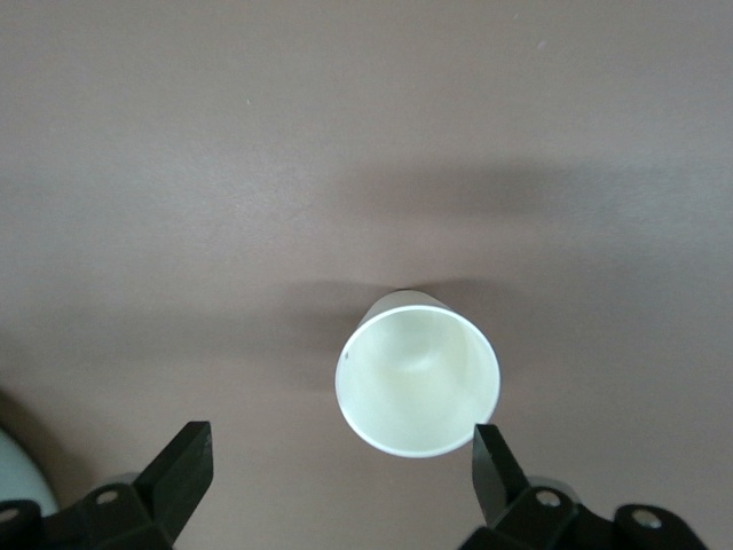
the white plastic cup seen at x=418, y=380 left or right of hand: right
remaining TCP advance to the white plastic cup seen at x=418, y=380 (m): 0.122
